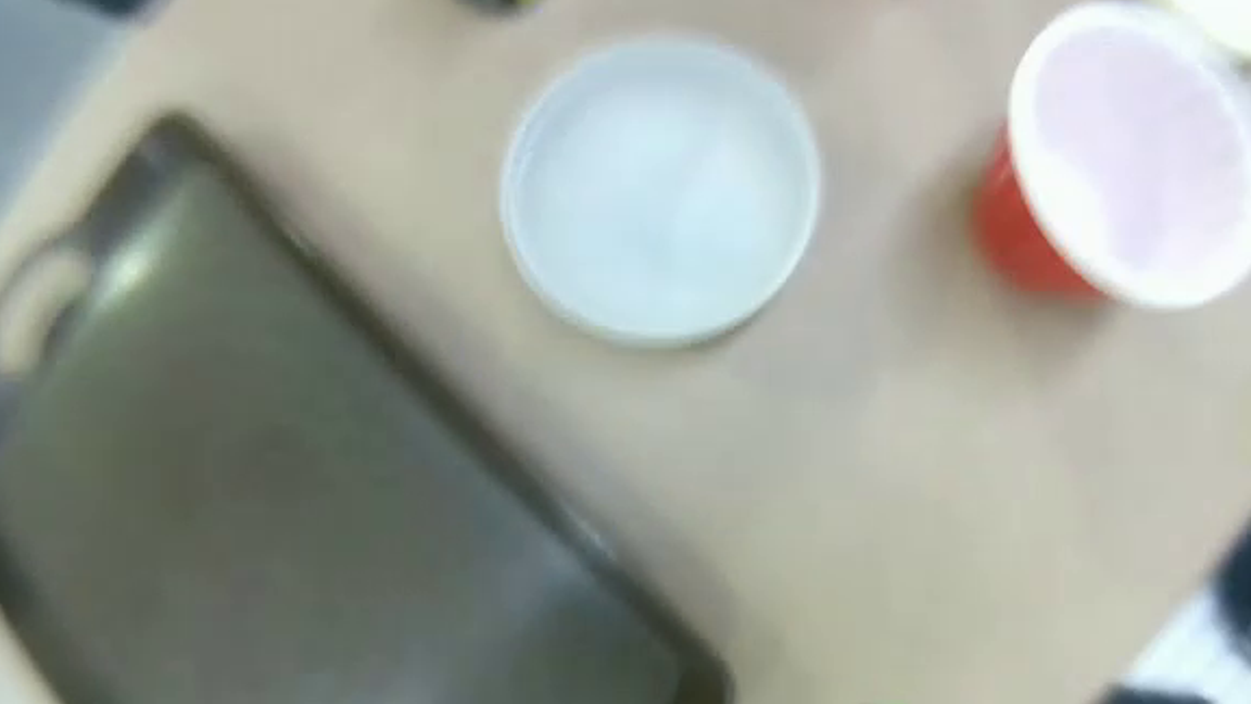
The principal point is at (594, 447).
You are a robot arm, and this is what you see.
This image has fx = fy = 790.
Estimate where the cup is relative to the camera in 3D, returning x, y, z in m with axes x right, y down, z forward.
[0.178, -0.096, 0.205]
